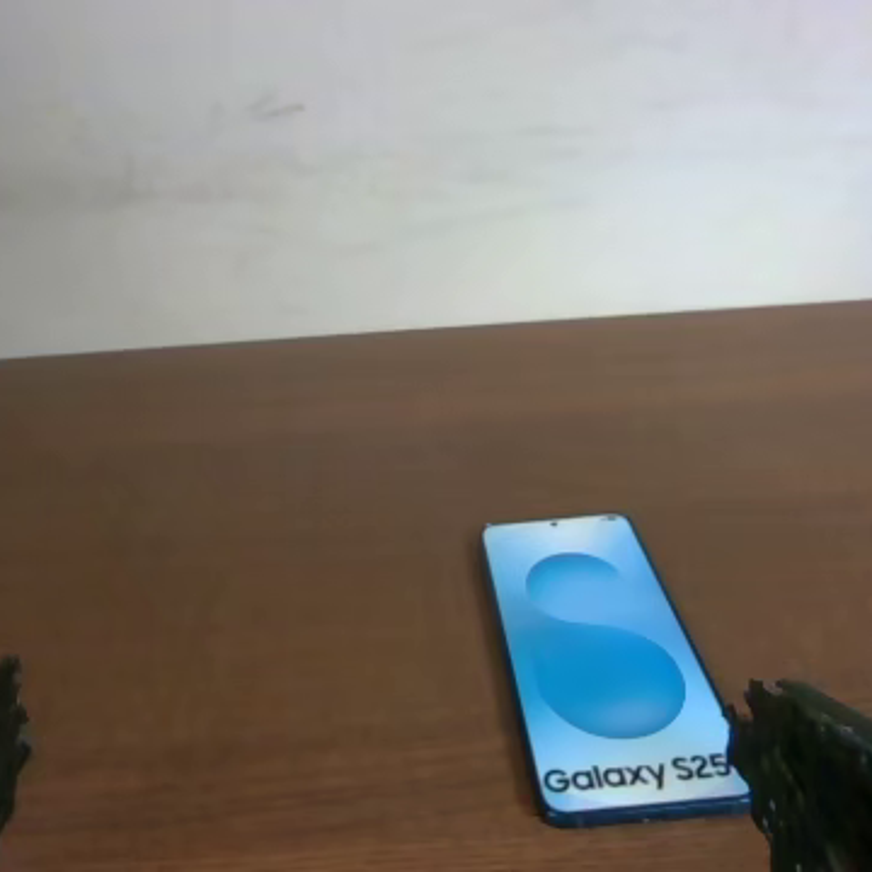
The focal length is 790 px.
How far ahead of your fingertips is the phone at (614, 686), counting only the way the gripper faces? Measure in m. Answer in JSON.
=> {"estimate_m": 0.158}
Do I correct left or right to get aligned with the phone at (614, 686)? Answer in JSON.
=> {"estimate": "right"}
